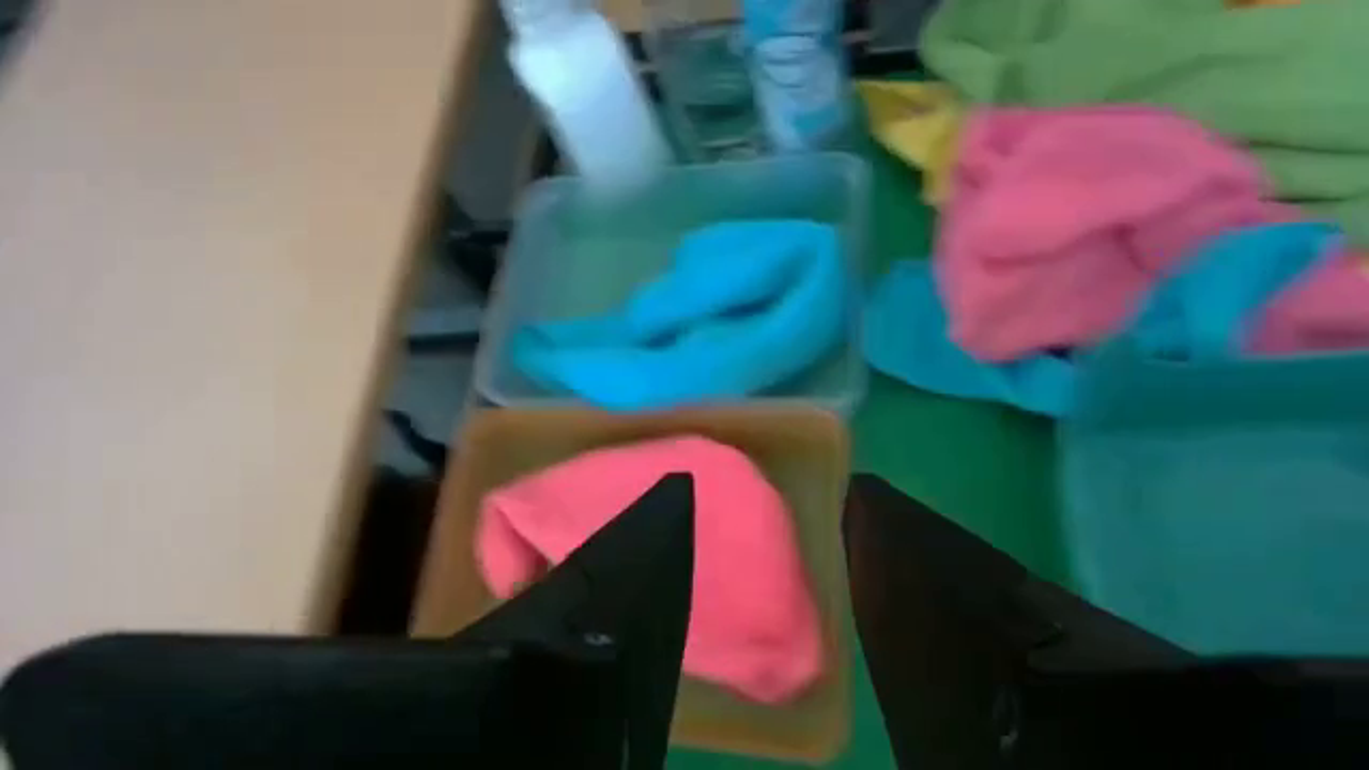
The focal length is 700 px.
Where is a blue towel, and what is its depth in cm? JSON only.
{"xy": [730, 324], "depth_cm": 45.3}
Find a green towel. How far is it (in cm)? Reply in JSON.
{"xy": [1252, 67], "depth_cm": 38.5}
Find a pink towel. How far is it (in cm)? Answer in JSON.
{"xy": [1096, 189], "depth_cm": 37.9}
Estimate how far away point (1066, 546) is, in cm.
39.0
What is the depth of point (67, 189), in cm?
80.5
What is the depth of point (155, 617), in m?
0.53
